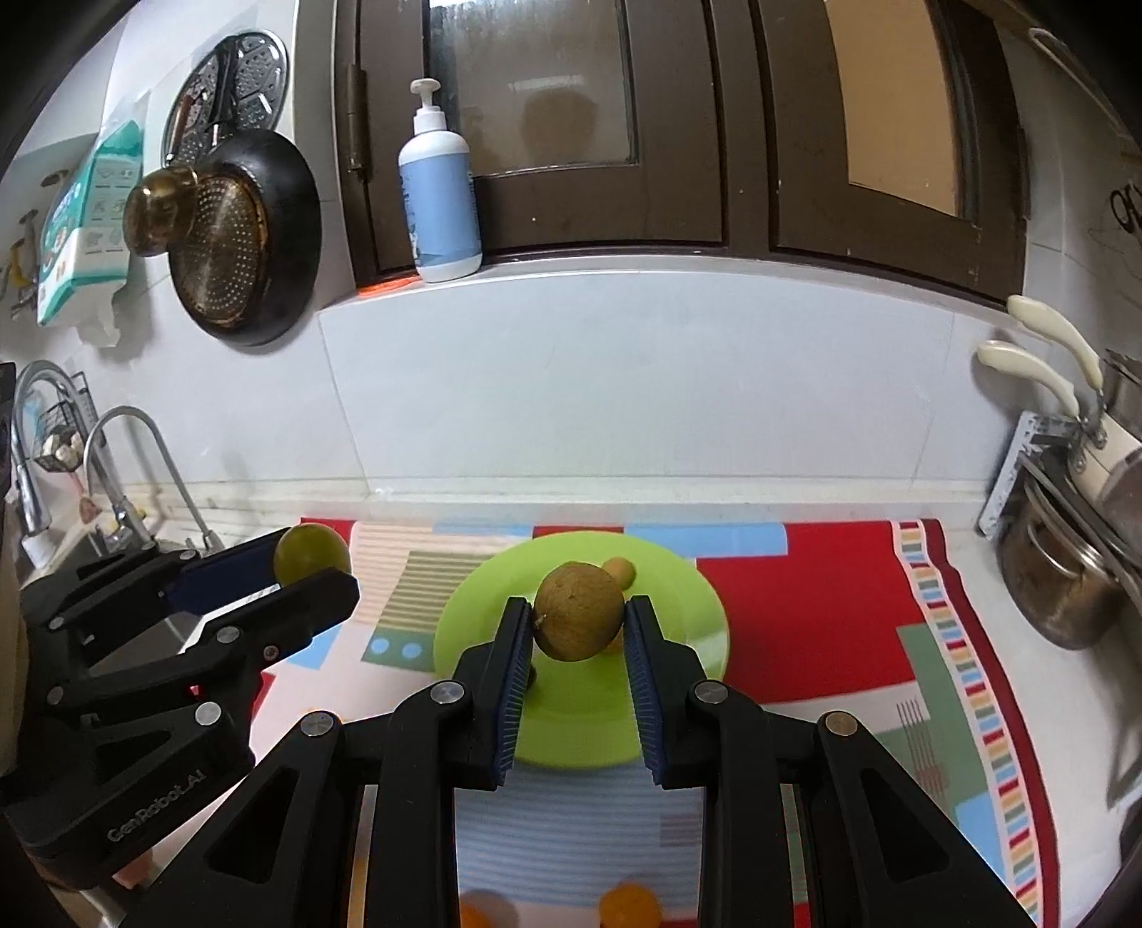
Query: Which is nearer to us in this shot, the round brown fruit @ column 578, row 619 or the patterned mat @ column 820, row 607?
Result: the round brown fruit
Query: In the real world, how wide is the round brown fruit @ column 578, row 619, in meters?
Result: 0.023 m
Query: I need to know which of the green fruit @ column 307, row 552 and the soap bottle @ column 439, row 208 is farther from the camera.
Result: the soap bottle
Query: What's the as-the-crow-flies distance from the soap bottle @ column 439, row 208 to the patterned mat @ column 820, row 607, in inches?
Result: 17.8 in
